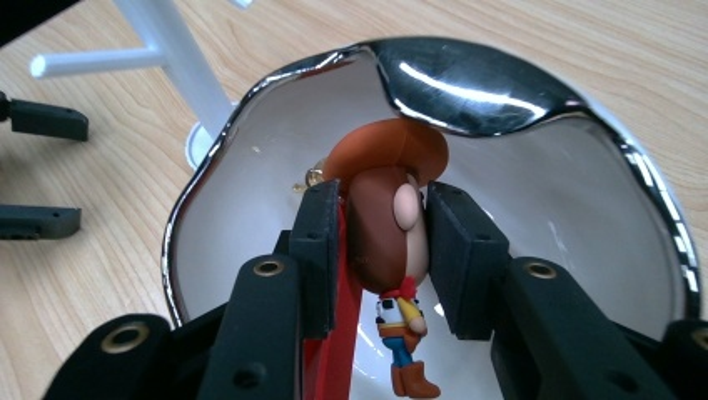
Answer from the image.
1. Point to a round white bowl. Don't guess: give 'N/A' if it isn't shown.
x=585, y=207
